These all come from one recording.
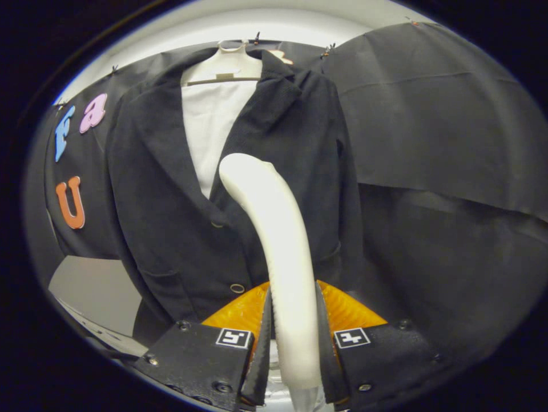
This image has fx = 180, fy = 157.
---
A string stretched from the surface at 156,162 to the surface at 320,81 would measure 301 mm.
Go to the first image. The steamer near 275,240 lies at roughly 115 mm from the camera.
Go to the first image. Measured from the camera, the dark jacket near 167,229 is 210 mm away.
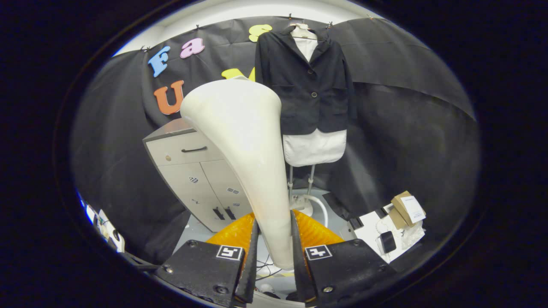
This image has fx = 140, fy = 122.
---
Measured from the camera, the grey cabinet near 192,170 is 474 mm away.
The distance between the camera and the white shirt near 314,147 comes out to 602 mm.
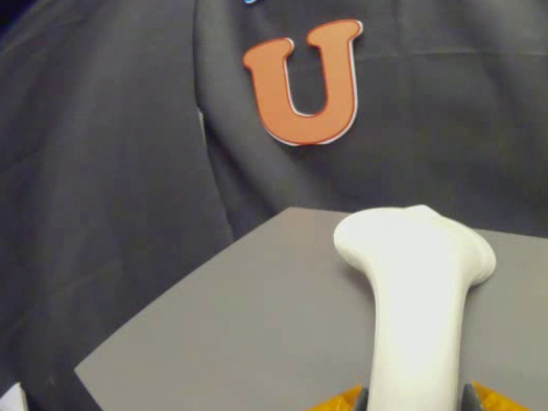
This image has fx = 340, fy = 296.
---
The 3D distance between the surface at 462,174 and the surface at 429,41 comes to 271 mm.
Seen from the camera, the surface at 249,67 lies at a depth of 706 mm.
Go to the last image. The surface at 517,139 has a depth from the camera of 410 mm.
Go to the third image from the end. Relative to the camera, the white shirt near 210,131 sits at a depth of 214 mm.
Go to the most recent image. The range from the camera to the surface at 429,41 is 443 mm.
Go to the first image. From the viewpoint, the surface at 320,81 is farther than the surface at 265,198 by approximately 128 mm.
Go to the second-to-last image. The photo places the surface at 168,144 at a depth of 385 mm.
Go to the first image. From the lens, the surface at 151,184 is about 192 mm away.
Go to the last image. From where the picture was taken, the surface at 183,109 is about 814 mm away.
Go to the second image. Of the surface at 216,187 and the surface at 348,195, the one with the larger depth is the surface at 348,195.
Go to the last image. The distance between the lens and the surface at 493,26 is 369 mm.
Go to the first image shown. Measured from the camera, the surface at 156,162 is 178 mm away.
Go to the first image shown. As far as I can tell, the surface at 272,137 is 225 mm from the camera.
